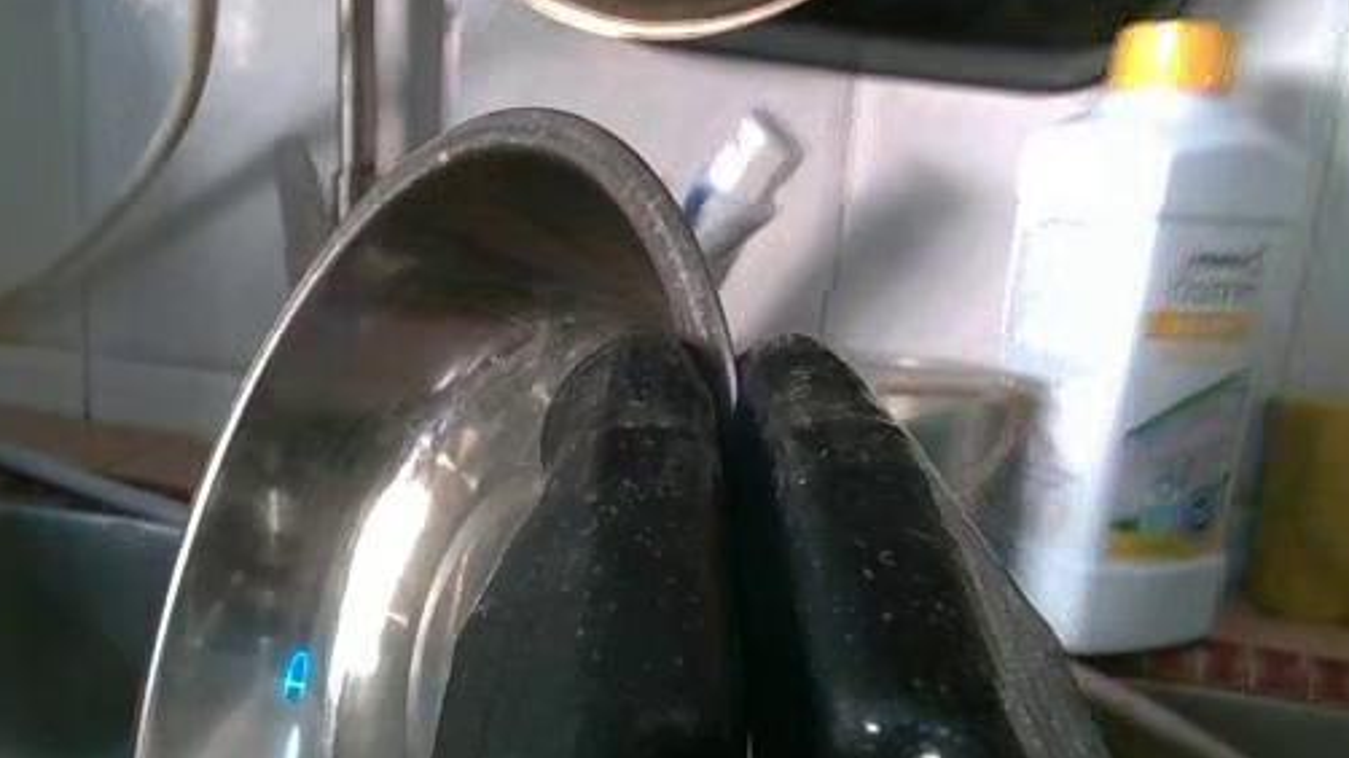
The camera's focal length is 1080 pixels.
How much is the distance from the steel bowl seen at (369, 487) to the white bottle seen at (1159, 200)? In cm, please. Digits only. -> 27.7
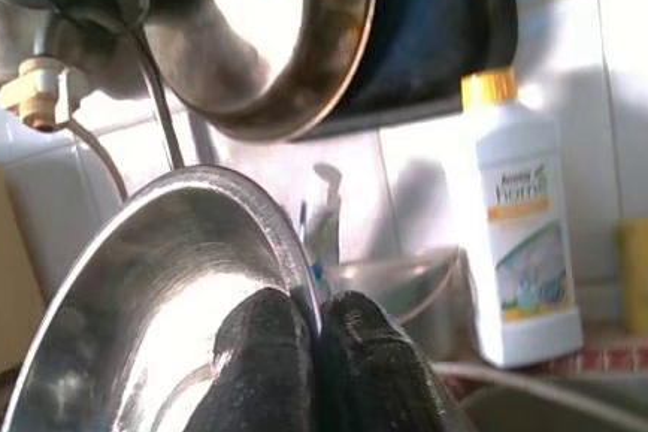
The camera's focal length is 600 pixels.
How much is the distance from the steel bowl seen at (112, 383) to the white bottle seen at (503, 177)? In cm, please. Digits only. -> 33.9
